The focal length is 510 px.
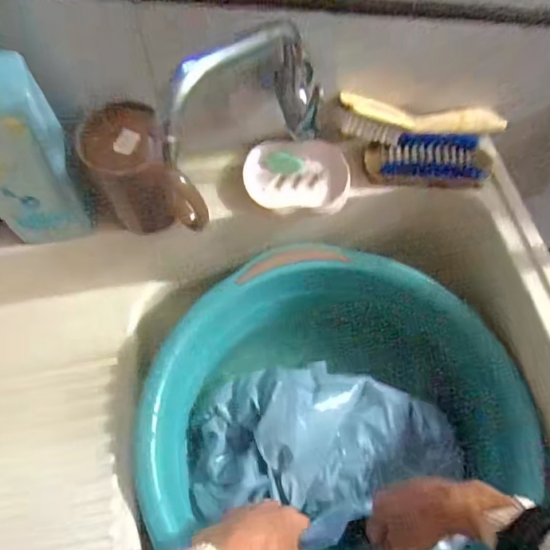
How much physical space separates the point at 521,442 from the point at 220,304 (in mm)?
341

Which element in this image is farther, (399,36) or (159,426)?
(399,36)

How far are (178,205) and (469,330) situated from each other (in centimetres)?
33.0

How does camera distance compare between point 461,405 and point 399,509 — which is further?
point 461,405

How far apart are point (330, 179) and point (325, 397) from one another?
23.4 cm

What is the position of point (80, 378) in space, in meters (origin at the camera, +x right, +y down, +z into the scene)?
(-0.245, 0.130, 0.643)

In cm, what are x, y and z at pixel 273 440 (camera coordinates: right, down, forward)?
(-0.2, 17.1, 53.0)

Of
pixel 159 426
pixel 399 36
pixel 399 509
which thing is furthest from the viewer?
pixel 399 36

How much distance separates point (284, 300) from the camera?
59.7 cm

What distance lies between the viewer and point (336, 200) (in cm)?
54.8

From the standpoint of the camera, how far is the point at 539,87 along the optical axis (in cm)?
56.6

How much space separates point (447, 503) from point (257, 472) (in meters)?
0.20

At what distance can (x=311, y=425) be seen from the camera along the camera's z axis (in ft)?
1.74

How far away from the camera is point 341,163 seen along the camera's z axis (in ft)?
1.82

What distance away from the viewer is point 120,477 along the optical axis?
500mm

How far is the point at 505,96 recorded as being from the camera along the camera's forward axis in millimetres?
577

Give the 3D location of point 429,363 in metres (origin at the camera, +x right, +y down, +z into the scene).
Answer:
(0.171, 0.099, 0.568)

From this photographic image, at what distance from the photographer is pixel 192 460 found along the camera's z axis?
21.55 inches

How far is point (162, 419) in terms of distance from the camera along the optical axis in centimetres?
51.5

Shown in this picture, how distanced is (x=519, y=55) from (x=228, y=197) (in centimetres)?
35.1

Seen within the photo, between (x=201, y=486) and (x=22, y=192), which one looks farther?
(x=201, y=486)

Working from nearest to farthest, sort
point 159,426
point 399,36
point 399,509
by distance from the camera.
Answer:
point 399,509 < point 159,426 < point 399,36

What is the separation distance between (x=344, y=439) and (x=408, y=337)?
0.439ft
